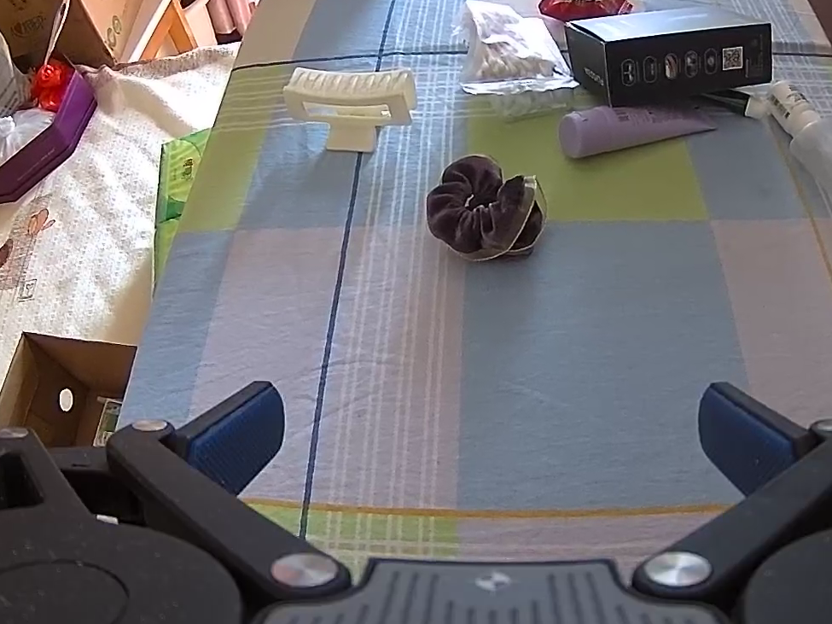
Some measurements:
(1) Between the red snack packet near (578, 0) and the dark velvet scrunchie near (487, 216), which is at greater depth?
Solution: the red snack packet
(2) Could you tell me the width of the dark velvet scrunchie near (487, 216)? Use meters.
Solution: 0.064 m
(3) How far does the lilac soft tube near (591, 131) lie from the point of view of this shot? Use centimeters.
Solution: 39.4 cm
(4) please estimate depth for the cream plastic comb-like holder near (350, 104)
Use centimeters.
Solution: 40.3 cm
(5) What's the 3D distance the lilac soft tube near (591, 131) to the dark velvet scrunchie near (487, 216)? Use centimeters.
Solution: 10.1 cm
